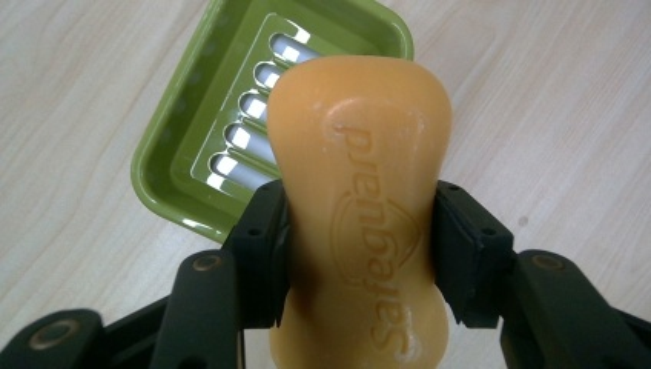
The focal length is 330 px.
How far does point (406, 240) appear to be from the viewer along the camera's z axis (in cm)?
8.3

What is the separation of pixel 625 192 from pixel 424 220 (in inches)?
8.08

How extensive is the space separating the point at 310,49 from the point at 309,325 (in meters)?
0.138

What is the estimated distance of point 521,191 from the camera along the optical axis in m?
0.201

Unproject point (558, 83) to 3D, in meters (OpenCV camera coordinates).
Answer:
(0.140, -0.061, 0.199)

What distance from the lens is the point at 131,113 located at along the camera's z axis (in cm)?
17.2

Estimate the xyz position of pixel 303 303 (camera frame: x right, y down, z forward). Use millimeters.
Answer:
(-6, 32, 89)

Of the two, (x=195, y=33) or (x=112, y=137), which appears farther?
(x=112, y=137)

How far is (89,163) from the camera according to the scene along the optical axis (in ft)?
0.560

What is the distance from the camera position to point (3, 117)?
0.165 m

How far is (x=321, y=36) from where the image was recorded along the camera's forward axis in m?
0.175

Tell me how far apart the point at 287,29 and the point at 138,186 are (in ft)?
0.346

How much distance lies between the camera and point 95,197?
0.171 metres

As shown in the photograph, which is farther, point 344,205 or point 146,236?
point 146,236

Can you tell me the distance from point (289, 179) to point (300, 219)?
0.035 ft

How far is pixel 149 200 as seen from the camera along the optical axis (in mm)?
141

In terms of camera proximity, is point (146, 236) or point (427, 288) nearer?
point (427, 288)
